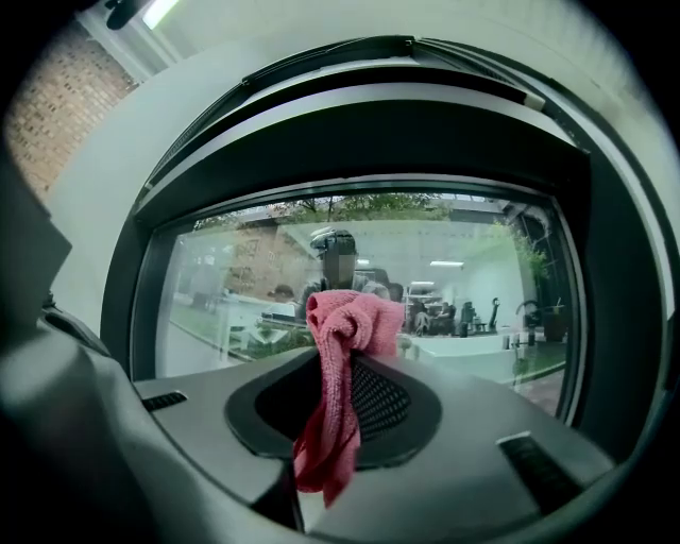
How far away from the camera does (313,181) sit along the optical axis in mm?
172

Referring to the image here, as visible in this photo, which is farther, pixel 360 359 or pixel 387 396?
pixel 360 359

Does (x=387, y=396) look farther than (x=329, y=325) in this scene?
No

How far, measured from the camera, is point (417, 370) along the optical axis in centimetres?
6.8

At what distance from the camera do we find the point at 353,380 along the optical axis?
9.0 cm

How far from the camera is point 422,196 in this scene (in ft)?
0.529

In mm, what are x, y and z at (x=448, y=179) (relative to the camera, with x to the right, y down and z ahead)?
(115, -94, 134)

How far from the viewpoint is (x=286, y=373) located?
0.222 ft

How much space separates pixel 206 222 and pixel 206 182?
130mm

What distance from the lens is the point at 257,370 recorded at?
0.066m

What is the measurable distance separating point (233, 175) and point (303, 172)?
0.096 m

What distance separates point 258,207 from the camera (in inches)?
8.89

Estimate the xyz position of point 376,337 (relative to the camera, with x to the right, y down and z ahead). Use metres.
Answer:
(0.025, 0.044, 0.097)

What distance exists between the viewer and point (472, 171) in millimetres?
116

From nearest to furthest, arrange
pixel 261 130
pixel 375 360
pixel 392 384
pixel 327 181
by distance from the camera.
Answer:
pixel 392 384 < pixel 375 360 < pixel 261 130 < pixel 327 181

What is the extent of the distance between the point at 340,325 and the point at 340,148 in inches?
5.93

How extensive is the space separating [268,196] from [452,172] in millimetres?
223

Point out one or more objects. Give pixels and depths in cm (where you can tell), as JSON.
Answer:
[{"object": "glass", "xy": [466, 308]}, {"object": "cloth", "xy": [352, 320], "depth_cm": 9.4}]
